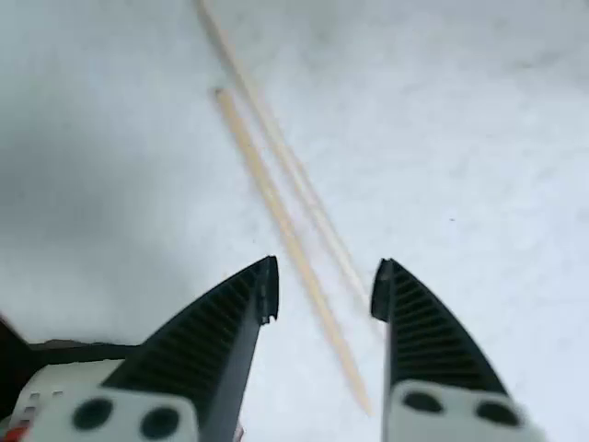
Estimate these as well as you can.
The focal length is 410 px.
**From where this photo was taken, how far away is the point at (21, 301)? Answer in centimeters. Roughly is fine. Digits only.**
19

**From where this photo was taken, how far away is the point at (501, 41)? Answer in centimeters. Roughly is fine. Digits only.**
19

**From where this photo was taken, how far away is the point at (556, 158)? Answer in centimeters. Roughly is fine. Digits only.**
20

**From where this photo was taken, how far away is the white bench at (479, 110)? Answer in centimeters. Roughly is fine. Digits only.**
19

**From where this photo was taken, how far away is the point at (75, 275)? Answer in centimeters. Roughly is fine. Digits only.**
19

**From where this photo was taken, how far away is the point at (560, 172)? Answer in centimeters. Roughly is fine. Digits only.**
21

